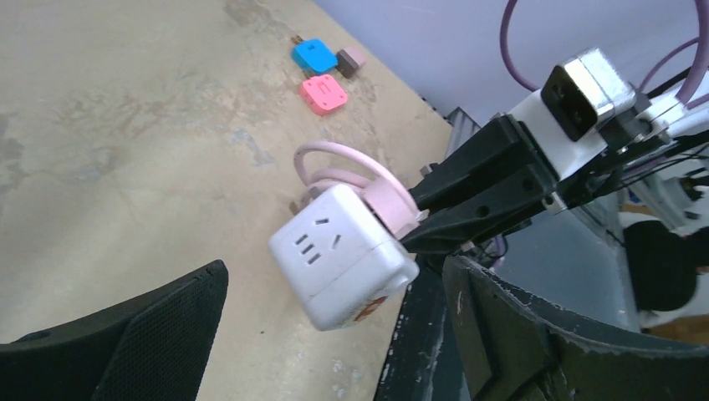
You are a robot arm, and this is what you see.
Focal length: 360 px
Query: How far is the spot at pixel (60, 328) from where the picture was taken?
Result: 7.9 cm
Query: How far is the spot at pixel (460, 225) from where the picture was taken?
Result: 24.3 cm
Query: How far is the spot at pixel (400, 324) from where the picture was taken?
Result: 44.1 cm
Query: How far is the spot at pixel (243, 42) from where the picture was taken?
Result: 50.1 cm
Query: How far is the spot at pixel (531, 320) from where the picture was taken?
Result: 8.7 cm
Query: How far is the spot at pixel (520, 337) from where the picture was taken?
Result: 9.2 cm
